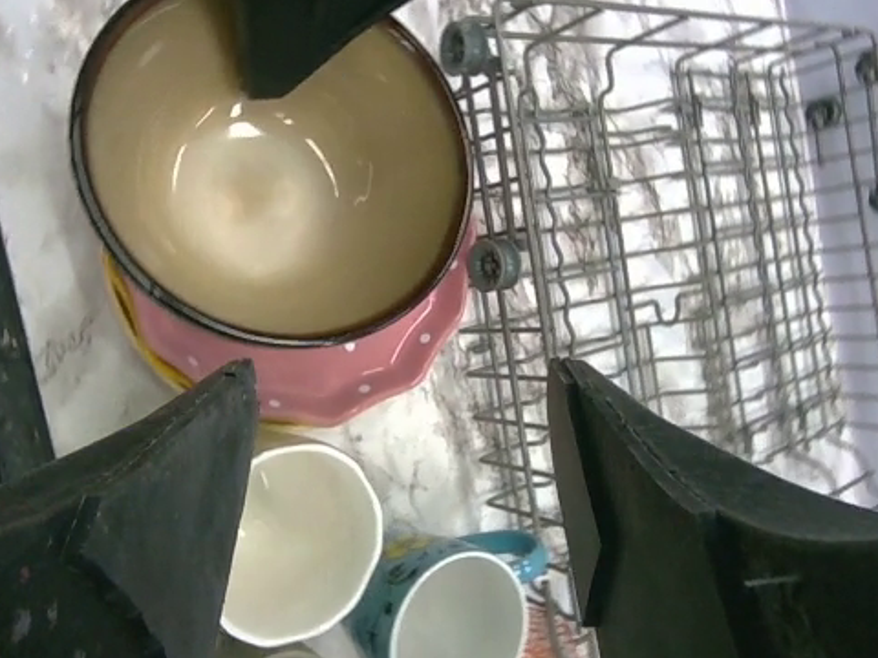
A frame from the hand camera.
Input: is the pink dotted plate at (310, 386) sitting to the right of the fingers?
[a] No
[b] Yes
Output: a
Input: Would the mug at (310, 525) need to be moved right to sit directly in line with the unmoving gripper?
[a] No
[b] Yes
Output: b
Input: Down or up in the picture: which way must the pink dotted plate at (310, 386) go to end up at the mug?
[a] down
[b] up
Output: a
